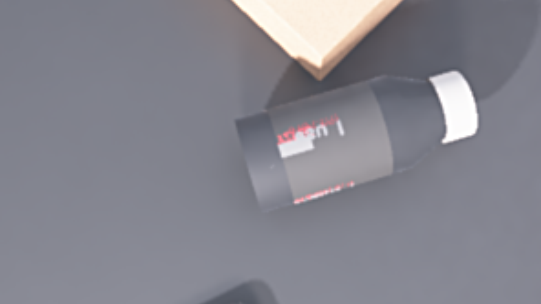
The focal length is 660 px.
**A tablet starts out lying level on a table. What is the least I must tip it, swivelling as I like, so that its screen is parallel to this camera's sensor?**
Approximately 12°

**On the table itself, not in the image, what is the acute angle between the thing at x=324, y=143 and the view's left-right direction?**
Approximately 16°

